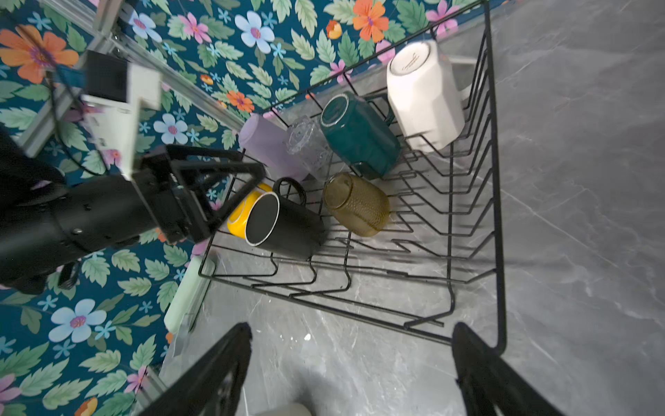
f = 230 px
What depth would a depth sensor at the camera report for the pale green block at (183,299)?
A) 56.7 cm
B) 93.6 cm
A)
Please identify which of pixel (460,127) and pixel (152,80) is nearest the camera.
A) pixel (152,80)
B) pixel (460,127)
A)
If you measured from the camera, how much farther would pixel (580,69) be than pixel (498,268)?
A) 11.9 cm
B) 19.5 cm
A)
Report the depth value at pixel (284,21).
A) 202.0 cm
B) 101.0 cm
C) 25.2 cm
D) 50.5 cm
D)
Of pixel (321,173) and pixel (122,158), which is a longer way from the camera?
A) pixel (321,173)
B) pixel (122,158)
A)
